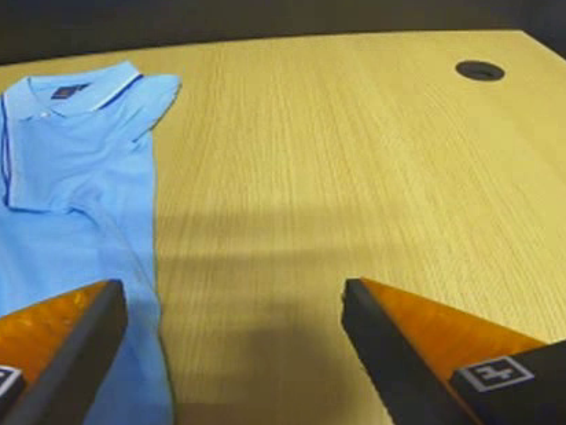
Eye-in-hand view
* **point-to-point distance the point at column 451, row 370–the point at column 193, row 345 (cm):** 15.4
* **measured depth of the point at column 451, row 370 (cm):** 9.0
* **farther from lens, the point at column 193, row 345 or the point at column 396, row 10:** point at column 396, row 10
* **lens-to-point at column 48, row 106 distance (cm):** 38.0
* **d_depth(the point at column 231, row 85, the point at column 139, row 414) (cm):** 23.5
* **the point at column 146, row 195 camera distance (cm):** 29.3
